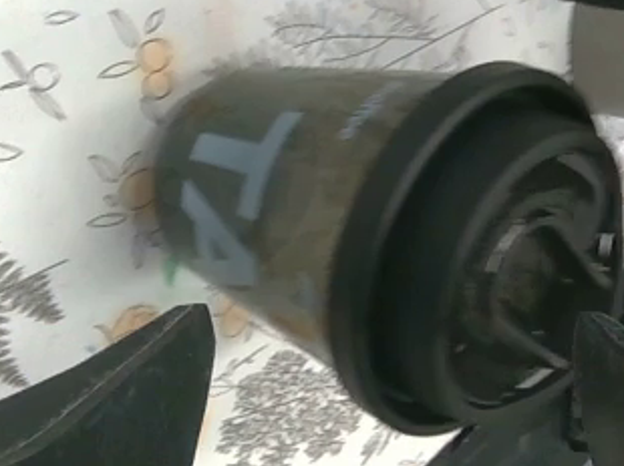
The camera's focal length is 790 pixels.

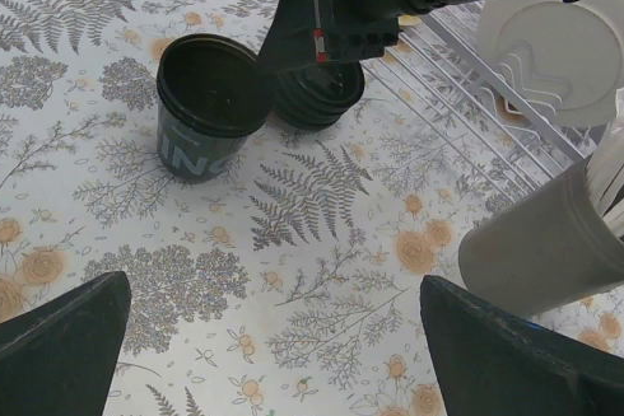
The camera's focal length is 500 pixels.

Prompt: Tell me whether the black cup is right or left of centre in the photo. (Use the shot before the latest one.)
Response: Right

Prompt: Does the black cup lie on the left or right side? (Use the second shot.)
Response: Left

